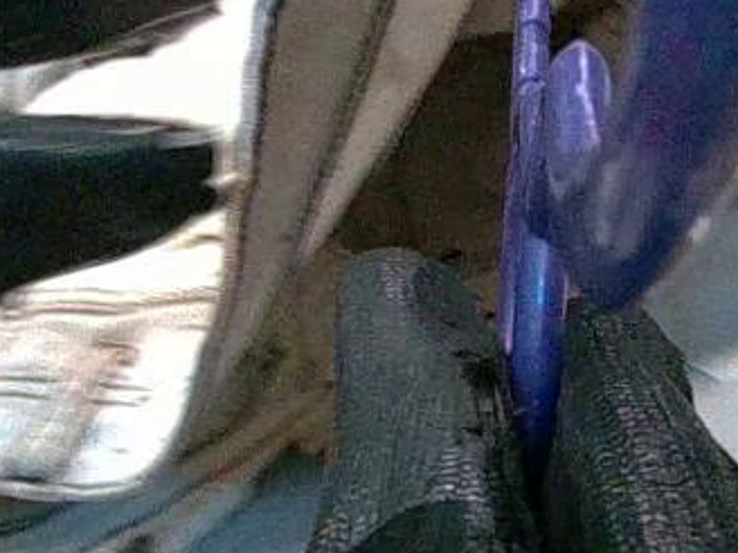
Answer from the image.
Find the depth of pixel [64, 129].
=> Roughly 0.122 m
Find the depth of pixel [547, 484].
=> Roughly 0.070 m
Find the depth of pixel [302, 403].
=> Roughly 0.284 m
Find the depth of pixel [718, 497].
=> Roughly 0.060 m
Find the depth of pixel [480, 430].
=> Roughly 0.064 m
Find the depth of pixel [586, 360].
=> Roughly 0.074 m
